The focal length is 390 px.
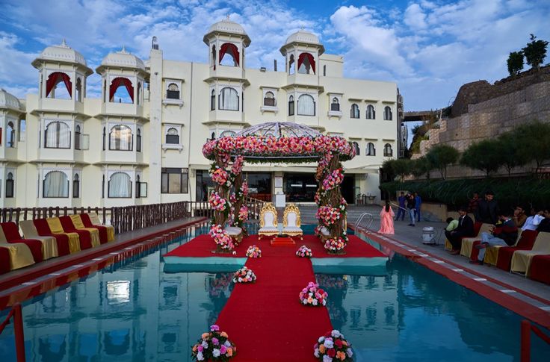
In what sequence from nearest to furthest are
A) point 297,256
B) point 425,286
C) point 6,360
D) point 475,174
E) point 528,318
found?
1. point 6,360
2. point 528,318
3. point 425,286
4. point 297,256
5. point 475,174

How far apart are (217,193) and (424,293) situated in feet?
18.6

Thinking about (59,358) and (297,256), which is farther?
(297,256)

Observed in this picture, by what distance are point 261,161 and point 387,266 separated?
5.84 m

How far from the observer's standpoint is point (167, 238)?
14414 millimetres

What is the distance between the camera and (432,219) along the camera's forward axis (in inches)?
819

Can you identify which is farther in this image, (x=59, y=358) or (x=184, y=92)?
(x=184, y=92)

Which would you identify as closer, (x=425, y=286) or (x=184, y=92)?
(x=425, y=286)

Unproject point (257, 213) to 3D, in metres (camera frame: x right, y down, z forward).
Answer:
(-1.04, 1.91, 23.02)

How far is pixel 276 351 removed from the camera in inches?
158

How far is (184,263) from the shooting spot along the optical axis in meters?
9.64

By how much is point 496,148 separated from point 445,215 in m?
4.86

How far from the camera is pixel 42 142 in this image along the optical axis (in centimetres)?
2492

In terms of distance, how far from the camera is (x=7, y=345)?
455 centimetres

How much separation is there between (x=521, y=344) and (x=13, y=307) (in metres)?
4.22

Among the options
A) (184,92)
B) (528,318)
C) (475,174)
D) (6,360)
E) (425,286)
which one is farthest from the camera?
(184,92)

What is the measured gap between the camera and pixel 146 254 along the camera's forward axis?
11148 millimetres

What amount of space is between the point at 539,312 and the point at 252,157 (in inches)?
354

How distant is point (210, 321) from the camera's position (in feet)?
17.9

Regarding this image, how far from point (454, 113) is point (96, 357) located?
125 ft

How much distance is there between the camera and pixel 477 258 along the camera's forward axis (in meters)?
9.20

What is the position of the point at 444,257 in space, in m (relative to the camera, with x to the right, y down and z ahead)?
(4.41, 1.99, 10.10)

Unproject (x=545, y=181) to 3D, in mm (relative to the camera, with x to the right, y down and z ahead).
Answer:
(9627, 0, 13781)
